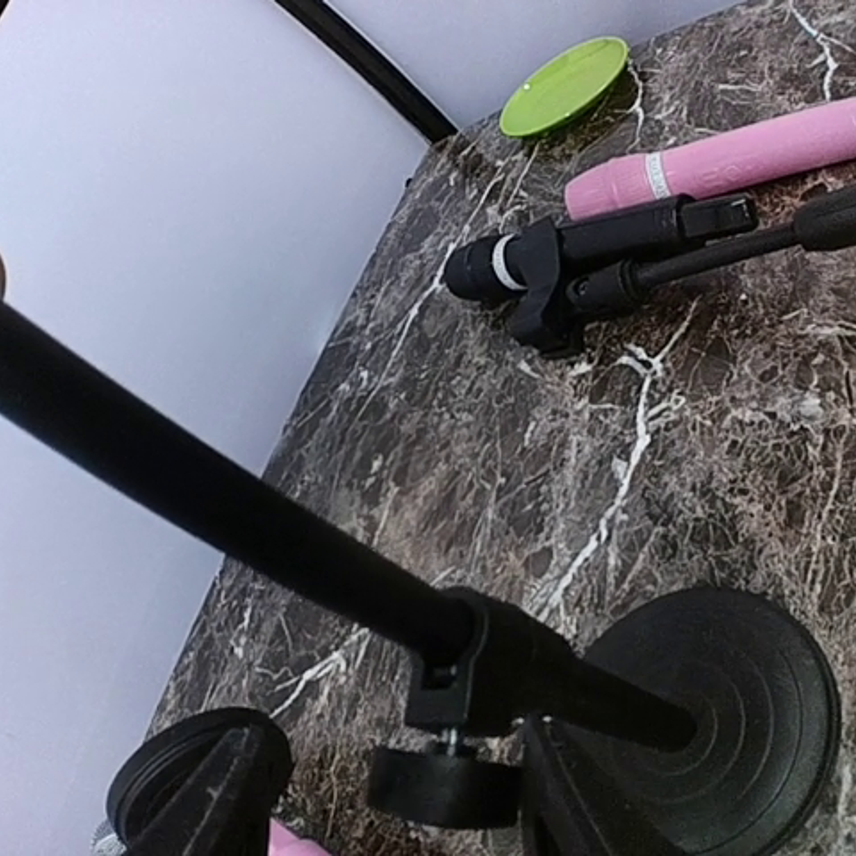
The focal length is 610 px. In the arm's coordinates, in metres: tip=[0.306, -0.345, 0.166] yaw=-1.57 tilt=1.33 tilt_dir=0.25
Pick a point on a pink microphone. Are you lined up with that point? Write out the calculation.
Pink microphone: at (814, 138)
Where the gripper would land if it went straight down: (408, 757)
Error right in the image ≈ 0.192 m
Error up in the image ≈ 0.249 m
Image right, in the arm's axes = (cos(yaw), sin(yaw)) = (cos(-1.57), sin(-1.57)) = (0.001, -1.000)
Image up, in the arm's axes = (-sin(yaw), cos(yaw)) = (1.000, 0.001)
Move = error right × image right + error up × image up = 0.192 × (0.001, -1.000) + 0.249 × (1.000, 0.001) = (0.249, -0.192) m
Goal = tip + move = (0.306, -0.345) + (0.249, -0.192) = (0.555, -0.537) m
Length of the move = √(0.249² + (-0.192)²) = 0.314 m
Lined up (within 0.02 m)? 0.314 ≥ 0.02, so no
